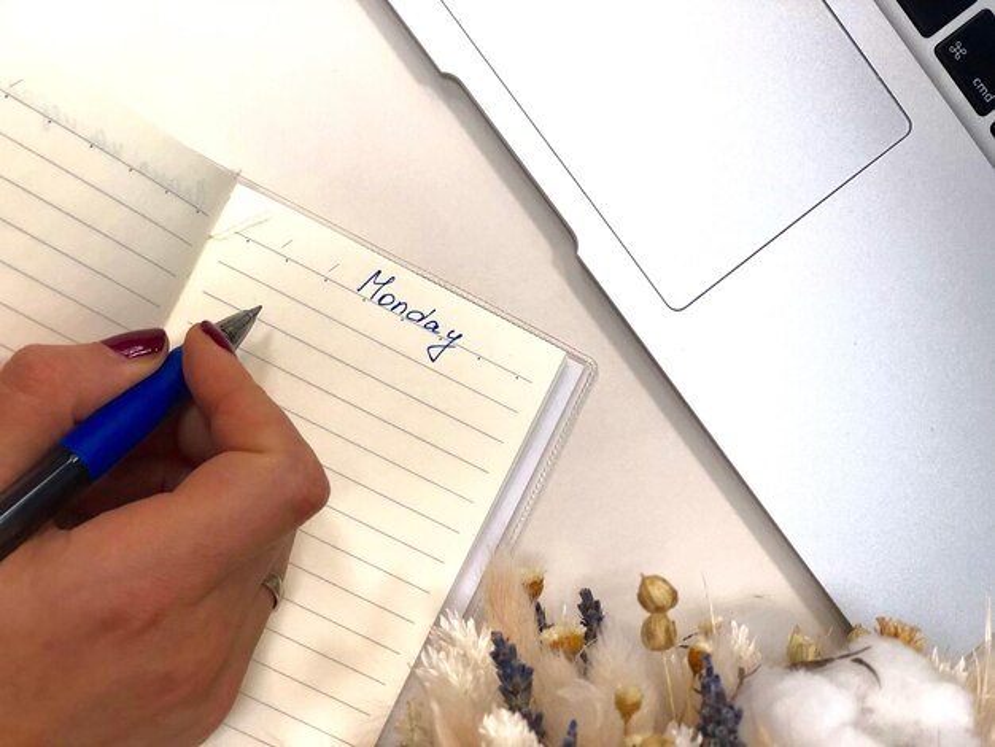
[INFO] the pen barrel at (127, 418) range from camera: 32 cm
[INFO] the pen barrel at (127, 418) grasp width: 1 cm
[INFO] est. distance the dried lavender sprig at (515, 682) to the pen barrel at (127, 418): 11 cm
